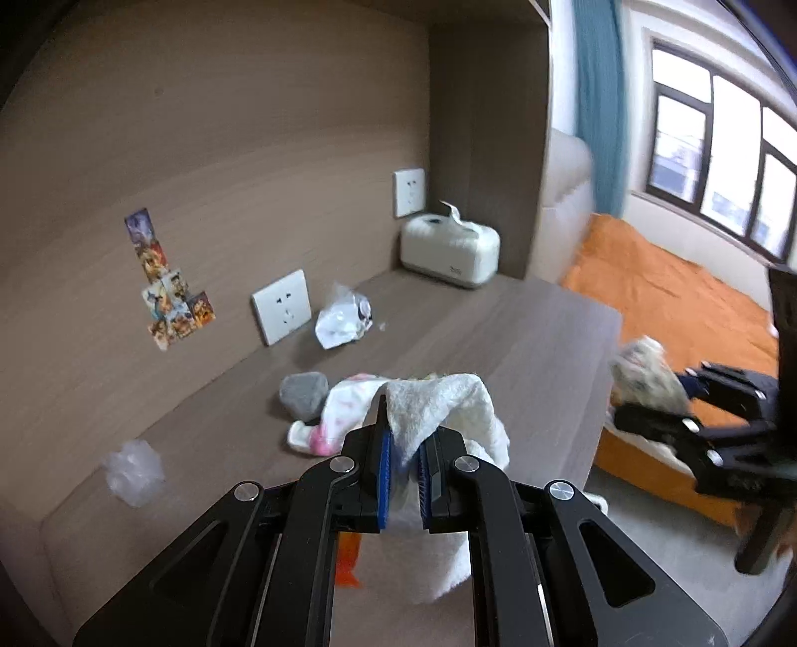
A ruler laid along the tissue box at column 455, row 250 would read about 0.18 m.
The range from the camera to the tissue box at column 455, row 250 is 0.50 m.
